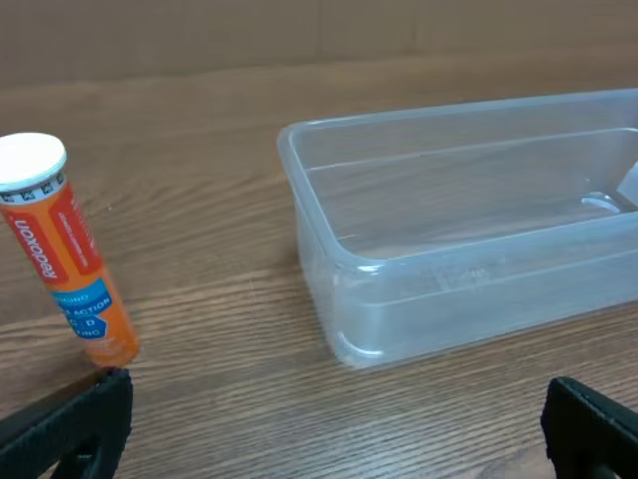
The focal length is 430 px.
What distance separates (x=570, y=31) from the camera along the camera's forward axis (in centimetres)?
69.4

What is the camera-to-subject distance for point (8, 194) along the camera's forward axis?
16.6cm

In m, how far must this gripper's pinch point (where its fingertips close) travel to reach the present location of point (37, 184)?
0.142

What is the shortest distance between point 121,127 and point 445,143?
33.7 cm

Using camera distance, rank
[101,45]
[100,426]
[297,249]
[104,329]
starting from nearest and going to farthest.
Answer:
[100,426] → [104,329] → [297,249] → [101,45]

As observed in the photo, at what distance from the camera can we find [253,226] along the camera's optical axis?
0.348 meters

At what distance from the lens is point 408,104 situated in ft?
1.694

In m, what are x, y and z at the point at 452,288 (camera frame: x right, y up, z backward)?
(0.069, -0.025, -0.220)

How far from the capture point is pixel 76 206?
0.191 metres

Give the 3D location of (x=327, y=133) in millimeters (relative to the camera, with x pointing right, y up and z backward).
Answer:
(6, 69, -284)

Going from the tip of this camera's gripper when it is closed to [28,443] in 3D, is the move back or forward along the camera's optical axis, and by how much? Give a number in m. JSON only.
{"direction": "back", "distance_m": 0.028}

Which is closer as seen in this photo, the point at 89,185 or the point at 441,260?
the point at 441,260

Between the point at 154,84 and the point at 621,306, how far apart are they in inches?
21.16

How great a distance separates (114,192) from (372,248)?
0.740ft

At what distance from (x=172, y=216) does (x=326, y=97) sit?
259mm

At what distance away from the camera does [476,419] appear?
0.234 m

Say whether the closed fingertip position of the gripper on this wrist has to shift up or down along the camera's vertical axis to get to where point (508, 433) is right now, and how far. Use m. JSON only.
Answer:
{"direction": "down", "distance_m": 0.071}

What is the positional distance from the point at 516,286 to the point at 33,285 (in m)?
0.310

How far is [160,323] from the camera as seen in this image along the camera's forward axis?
0.913 ft

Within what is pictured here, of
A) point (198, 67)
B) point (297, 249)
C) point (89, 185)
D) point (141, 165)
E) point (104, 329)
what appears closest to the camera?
point (104, 329)

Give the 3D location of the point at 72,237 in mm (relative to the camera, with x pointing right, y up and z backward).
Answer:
(-107, 1, -191)

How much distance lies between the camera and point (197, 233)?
0.340m

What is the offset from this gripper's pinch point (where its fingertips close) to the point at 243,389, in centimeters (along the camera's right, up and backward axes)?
(-4.5, -5.1, -15.1)

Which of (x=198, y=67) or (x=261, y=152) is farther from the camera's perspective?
(x=198, y=67)

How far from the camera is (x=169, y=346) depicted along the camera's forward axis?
266 mm

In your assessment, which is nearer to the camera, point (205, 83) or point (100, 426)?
point (100, 426)
